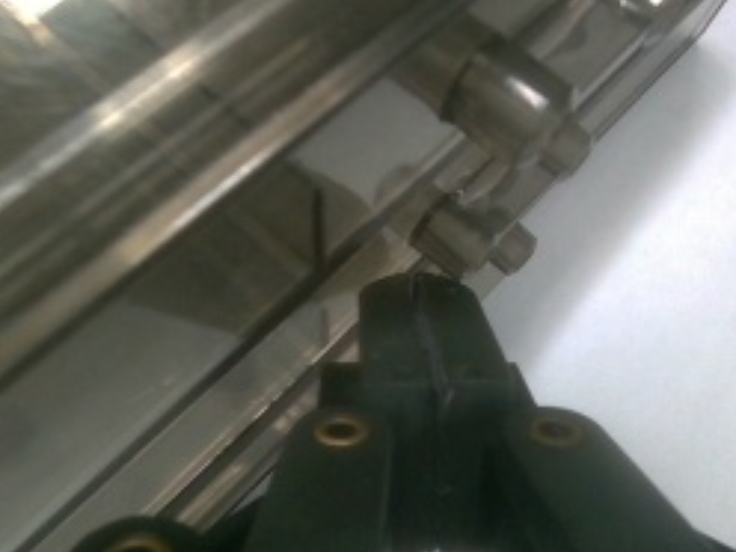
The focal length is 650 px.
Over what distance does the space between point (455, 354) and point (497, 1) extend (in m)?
0.041

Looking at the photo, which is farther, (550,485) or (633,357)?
(633,357)

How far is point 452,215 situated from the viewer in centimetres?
8.2

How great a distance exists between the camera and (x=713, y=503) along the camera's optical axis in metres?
0.138

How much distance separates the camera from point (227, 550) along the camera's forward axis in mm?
60

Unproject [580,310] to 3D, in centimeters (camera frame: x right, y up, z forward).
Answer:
(5.0, -0.8, 15.4)

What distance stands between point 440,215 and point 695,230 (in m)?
0.111

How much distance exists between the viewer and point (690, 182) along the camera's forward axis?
171 millimetres

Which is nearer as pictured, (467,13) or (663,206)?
(467,13)

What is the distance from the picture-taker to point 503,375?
0.078 m

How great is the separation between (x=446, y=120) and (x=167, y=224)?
1.48 inches

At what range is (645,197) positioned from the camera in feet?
0.551

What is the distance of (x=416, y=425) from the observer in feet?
0.251

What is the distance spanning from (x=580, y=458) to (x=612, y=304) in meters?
0.096

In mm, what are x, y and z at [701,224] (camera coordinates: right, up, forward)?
(85, 13, 166)

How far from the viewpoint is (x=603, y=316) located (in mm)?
154

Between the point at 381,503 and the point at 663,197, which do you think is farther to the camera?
the point at 663,197

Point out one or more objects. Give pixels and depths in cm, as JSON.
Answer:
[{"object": "small drawer handle", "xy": [473, 238], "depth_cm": 8.4}]
